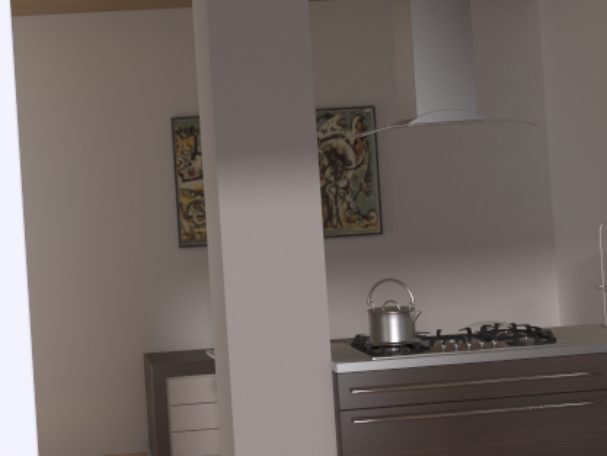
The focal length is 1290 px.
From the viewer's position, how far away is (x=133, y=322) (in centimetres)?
786

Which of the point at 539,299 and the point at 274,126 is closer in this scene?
the point at 274,126

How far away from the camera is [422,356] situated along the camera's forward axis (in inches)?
202

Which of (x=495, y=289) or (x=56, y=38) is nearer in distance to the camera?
(x=56, y=38)

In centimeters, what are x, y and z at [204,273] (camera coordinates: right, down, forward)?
(-61, 28, 794)

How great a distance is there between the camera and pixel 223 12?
496 cm

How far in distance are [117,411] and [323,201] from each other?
181 cm

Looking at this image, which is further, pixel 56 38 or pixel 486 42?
pixel 486 42

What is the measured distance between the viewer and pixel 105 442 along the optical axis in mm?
7840

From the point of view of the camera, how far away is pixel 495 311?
8.34 m

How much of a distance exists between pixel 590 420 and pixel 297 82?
68.5 inches

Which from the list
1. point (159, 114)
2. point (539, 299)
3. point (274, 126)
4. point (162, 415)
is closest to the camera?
point (274, 126)

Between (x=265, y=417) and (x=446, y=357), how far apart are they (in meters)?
0.73

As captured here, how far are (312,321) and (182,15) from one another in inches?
132

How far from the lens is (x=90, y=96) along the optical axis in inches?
306

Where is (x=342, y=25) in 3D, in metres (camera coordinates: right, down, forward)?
(0.24, -1.26, 8.08)

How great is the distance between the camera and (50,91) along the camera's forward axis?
7.71 metres

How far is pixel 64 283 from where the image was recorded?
306 inches

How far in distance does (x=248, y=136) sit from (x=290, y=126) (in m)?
0.17

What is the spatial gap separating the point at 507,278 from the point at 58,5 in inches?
129

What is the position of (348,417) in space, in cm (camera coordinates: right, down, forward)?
(17, 72, 504)

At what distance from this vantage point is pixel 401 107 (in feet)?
17.8

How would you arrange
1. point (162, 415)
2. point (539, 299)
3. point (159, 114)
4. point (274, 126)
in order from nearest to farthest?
point (274, 126) < point (162, 415) < point (159, 114) < point (539, 299)
